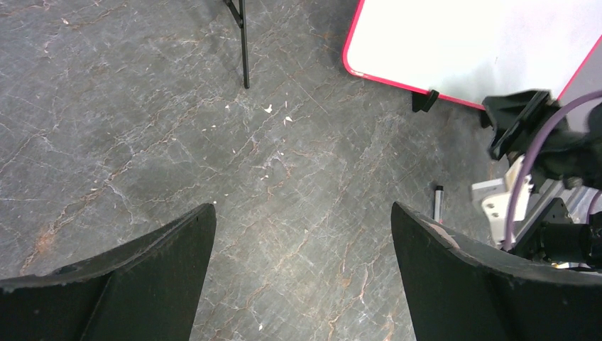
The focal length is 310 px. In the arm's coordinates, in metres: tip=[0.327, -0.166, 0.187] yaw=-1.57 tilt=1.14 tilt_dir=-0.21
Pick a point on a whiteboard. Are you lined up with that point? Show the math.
Whiteboard: pixel (471, 49)
Spot straight below the gripper: (231, 224)
Error right in the image ≈ 0.304 m
Error up in the image ≈ 0.237 m
Image right, in the arm's axes = (cos(yaw), sin(yaw)) = (cos(-1.57), sin(-1.57)) = (0.001, -1.000)
Image up, in the arm's axes = (-sin(yaw), cos(yaw)) = (1.000, 0.001)
Move = error right * image right + error up * image up = 0.304 * (0.001, -1.000) + 0.237 * (1.000, 0.001) = (0.237, -0.304) m
Target = tip + move = (0.327, -0.166) + (0.237, -0.304) = (0.564, -0.470) m
Length of the move = sqrt(0.237^2 + (-0.304)^2) = 0.385 m
Lined up (within 0.02 m)? 0.385 >= 0.02, so no
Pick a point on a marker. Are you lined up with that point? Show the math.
Marker: pixel (439, 195)
Spot straight below the gripper: (231, 224)
Error right in the image ≈ 0.293 m
Error up in the image ≈ 0.042 m
Image right, in the arm's axes = (cos(yaw), sin(yaw)) = (cos(-1.57), sin(-1.57)) = (0.001, -1.000)
Image up, in the arm's axes = (-sin(yaw), cos(yaw)) = (1.000, 0.001)
Move = error right * image right + error up * image up = 0.293 * (0.001, -1.000) + 0.042 * (1.000, 0.001) = (0.042, -0.293) m
Target = tip + move = (0.327, -0.166) + (0.042, -0.293) = (0.369, -0.459) m
Length of the move = sqrt(0.042^2 + (-0.293)^2) = 0.296 m
Lined up (within 0.02 m)? 0.296 >= 0.02, so no
